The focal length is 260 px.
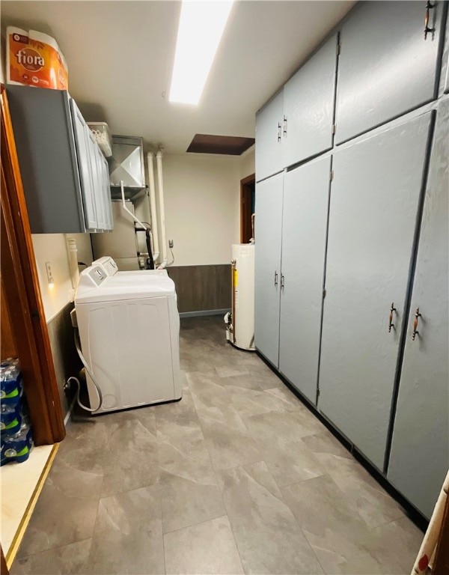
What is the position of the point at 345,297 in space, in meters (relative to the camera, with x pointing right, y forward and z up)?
(0.71, 1.53, -0.06)

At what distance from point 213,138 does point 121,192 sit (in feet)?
4.37

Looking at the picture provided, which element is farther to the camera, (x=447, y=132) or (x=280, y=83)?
(x=280, y=83)

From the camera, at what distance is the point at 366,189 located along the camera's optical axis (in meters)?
1.32

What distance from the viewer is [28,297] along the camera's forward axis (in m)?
1.49

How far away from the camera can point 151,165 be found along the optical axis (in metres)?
3.44

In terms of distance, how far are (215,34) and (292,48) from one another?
1.75 feet

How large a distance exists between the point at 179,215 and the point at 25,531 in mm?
3517

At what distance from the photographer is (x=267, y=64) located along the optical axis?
1764 millimetres

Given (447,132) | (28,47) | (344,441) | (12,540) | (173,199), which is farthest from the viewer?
(173,199)

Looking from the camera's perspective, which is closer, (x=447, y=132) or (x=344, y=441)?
(x=447, y=132)

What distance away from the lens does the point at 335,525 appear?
47.7 inches

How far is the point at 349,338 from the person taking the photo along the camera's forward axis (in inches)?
59.8

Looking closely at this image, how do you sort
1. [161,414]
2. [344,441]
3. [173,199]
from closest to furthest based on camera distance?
[344,441] < [161,414] < [173,199]

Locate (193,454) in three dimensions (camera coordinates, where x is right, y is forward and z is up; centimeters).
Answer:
(-19, 161, -104)

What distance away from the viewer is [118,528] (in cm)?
120

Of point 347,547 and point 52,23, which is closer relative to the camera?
point 347,547

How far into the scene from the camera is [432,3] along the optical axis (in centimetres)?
97

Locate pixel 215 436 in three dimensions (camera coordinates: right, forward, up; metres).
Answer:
(-0.06, 1.76, -1.01)

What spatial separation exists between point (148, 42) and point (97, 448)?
2512mm

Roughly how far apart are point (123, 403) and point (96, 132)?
2.31 meters

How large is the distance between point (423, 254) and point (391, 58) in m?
0.89

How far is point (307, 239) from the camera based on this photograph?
6.01 ft
